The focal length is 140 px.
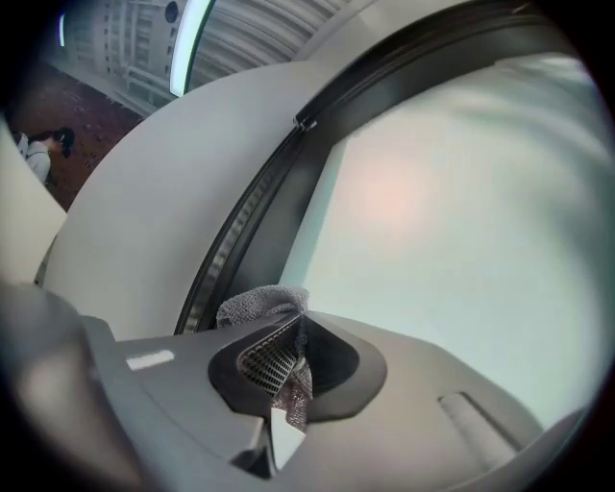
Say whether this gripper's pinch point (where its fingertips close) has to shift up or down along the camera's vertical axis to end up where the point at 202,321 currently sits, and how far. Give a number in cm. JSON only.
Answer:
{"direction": "down", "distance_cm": 2.9}

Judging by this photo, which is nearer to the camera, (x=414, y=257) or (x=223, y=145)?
(x=414, y=257)

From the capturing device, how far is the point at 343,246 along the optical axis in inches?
5.33

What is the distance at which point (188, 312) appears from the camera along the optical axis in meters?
0.115

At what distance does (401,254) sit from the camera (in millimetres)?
89

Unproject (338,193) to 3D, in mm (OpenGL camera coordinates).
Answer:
(45, 67, -189)

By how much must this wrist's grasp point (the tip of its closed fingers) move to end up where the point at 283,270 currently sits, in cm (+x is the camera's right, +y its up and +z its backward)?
(-2.3, 1.5, -9.0)

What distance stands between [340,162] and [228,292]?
261 millimetres

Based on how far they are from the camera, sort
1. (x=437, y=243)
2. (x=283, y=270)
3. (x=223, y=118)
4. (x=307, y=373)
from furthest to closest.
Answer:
1. (x=223, y=118)
2. (x=283, y=270)
3. (x=307, y=373)
4. (x=437, y=243)

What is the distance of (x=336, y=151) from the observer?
279 millimetres

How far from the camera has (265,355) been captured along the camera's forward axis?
2.72 inches

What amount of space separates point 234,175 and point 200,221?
0.116m

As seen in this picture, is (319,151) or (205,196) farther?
(319,151)

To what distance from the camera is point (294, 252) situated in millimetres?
200

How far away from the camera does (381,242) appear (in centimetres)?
10.6

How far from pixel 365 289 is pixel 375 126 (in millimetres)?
281

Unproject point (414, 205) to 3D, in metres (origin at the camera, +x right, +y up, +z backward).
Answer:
(0.085, 0.030, -0.096)

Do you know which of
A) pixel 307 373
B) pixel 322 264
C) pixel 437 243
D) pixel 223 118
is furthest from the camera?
pixel 223 118

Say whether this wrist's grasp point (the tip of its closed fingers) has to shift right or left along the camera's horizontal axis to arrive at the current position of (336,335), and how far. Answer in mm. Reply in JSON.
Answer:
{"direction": "right", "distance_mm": 25}

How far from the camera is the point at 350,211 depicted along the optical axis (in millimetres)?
153

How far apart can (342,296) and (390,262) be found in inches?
1.75

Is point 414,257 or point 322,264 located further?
point 322,264

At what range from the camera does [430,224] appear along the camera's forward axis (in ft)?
0.263

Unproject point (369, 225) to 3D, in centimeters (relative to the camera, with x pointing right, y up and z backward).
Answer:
(5.7, 1.6, -12.3)

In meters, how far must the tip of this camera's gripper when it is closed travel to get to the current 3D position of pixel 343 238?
0.080

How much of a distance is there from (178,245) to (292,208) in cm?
19.7
